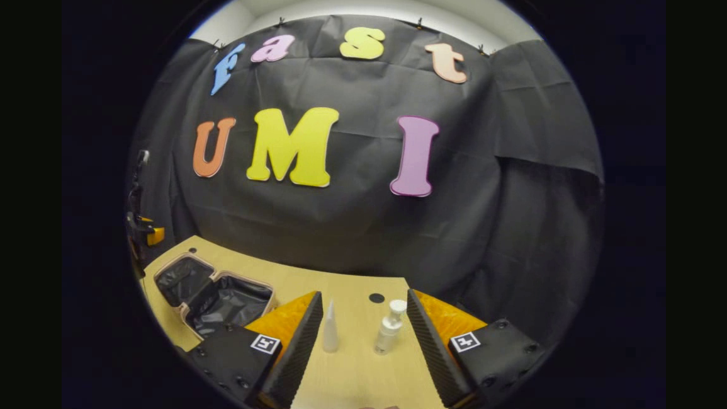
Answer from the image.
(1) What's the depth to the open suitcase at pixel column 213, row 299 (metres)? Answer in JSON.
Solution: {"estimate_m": 0.447}
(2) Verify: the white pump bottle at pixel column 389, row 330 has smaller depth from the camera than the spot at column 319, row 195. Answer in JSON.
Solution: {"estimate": true}
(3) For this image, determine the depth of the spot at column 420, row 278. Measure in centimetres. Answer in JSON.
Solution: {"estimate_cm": 82.5}
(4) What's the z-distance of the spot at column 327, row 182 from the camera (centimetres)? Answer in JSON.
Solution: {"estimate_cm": 73.7}
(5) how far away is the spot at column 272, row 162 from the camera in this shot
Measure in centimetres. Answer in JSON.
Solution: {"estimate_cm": 70.9}
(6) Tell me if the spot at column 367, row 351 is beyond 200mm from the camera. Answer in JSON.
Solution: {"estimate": true}
